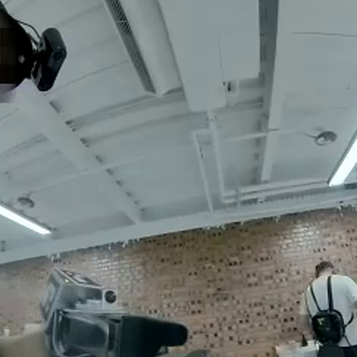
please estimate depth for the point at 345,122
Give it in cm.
Around 192.8 centimeters.

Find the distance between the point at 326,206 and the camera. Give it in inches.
Its depth is about 99.9 inches.

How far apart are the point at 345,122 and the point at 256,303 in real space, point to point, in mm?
About 2200 millimeters apart.

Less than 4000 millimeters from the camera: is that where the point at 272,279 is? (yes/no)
yes

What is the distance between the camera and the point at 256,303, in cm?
Looks like 215.5 centimeters.

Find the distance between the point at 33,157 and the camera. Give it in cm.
Looks like 224.8 centimeters.

